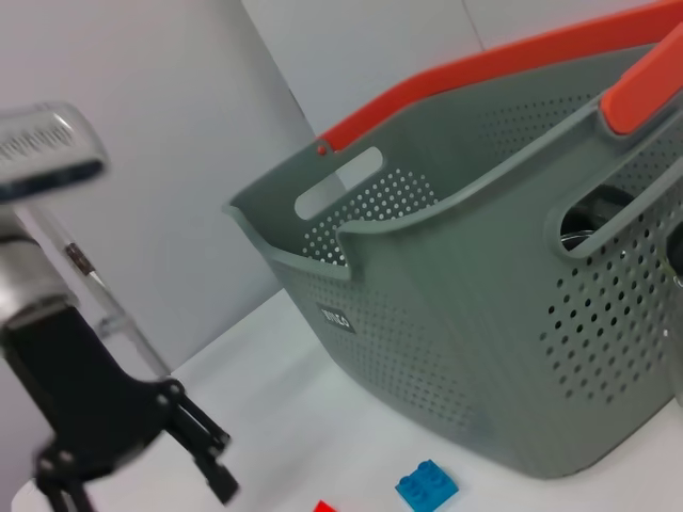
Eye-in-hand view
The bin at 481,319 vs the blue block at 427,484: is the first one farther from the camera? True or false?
false
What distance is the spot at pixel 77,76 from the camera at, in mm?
768 millimetres
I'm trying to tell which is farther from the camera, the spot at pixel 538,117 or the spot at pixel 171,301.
the spot at pixel 171,301
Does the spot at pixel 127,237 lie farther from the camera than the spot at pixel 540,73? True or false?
true
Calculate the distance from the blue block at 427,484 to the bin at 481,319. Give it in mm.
144 millimetres
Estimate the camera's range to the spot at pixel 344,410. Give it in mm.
560 millimetres
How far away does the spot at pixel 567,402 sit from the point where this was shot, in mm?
364 millimetres
